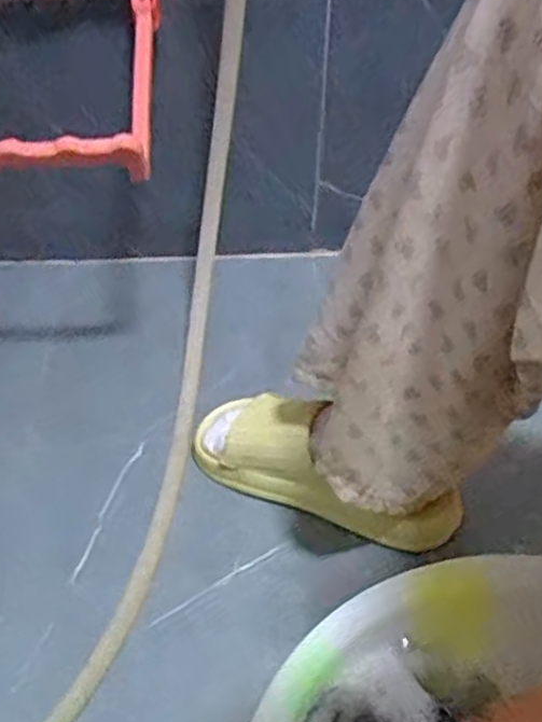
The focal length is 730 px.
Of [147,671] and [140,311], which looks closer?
[147,671]

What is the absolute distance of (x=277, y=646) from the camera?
55.6cm

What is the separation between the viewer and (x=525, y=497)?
0.662 meters

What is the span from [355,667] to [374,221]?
0.927ft

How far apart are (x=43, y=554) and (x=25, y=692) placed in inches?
5.04

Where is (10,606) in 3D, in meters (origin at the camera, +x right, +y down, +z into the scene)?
(-0.218, 0.204, 0.572)

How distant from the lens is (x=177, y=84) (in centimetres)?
82.4

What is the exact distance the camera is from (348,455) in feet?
1.683

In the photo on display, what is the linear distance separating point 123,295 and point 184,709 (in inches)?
20.52

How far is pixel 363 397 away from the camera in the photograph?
490 mm

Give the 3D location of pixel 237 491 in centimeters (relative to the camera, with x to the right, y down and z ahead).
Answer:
(-3.1, 12.1, 65.3)

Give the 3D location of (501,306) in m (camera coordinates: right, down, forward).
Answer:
(0.132, -0.027, 0.447)

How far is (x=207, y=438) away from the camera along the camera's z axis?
0.668 m

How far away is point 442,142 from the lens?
0.417m

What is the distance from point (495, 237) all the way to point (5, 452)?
50.0 centimetres

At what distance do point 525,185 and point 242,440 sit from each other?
327mm

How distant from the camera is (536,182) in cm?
39.5

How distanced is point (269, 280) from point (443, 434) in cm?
40.7

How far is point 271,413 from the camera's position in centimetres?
64.6
